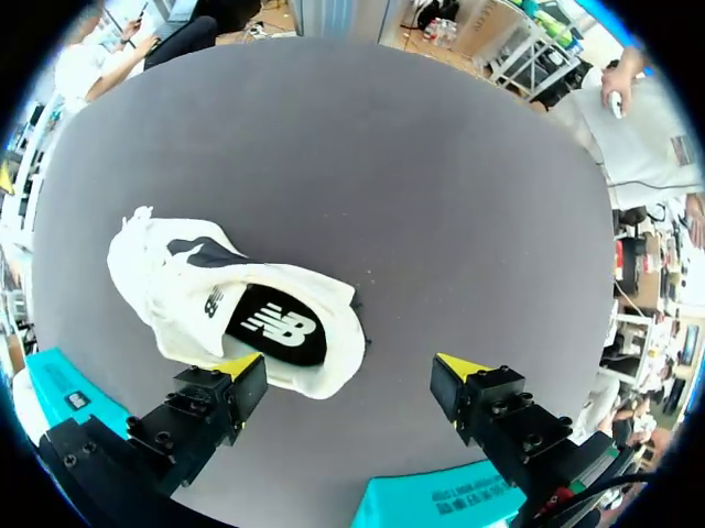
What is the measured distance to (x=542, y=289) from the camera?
256mm

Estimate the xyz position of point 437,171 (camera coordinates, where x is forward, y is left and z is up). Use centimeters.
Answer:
(23.9, -10.1, 11.4)

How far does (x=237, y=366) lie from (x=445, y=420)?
0.28 m

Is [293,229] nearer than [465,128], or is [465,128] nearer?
[293,229]

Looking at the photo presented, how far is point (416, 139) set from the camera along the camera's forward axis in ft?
0.78

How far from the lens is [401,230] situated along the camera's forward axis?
9.21 inches

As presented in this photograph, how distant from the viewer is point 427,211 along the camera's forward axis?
0.24m

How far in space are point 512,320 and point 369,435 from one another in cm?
23.4

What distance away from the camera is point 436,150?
23.9 centimetres

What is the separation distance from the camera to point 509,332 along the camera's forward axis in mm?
249

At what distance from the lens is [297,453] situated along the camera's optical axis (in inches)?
8.77

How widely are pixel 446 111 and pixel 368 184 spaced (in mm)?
167

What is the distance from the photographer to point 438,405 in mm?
239

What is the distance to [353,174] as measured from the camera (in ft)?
0.75

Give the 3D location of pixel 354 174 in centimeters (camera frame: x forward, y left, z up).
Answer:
(22.9, -0.4, 9.9)

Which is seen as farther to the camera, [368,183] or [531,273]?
[531,273]

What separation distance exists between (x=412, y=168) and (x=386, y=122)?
0.07m

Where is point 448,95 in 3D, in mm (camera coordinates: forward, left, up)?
(242, -141, 250)

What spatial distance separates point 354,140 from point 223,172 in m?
0.15

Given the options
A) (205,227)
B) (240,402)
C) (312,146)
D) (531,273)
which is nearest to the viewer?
(240,402)

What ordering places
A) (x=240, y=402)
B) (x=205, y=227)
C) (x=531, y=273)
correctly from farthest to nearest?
1. (x=531, y=273)
2. (x=205, y=227)
3. (x=240, y=402)

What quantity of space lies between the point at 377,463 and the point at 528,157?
50.3 centimetres

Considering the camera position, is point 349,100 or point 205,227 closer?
point 205,227
